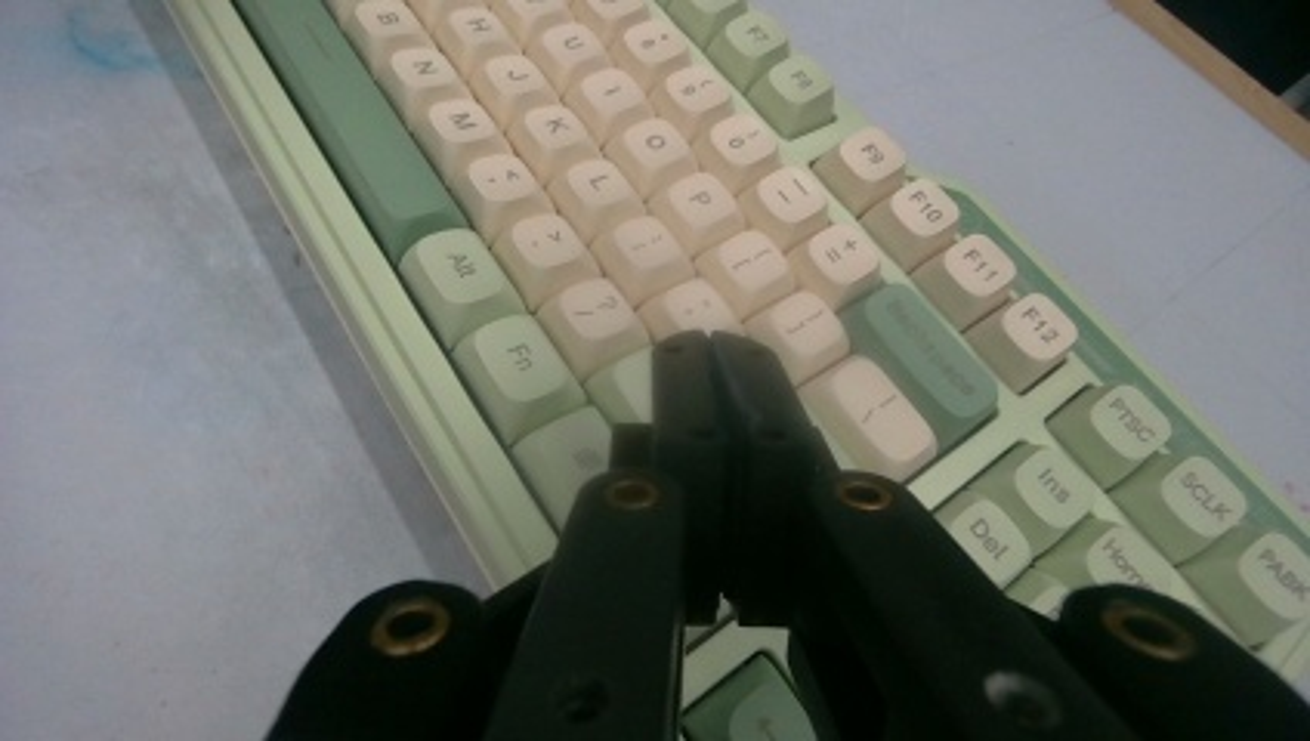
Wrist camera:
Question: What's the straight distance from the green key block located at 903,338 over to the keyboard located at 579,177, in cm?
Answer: Roughly 7.9 cm in a straight line.

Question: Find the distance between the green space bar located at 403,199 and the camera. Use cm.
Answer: Roughly 13.8 cm from the viewpoint.

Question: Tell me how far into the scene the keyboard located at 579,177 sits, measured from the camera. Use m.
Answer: It's about 0.150 m away.

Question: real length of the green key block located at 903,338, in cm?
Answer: It's 3.4 cm long.

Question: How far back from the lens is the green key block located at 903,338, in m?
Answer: That's 0.142 m.

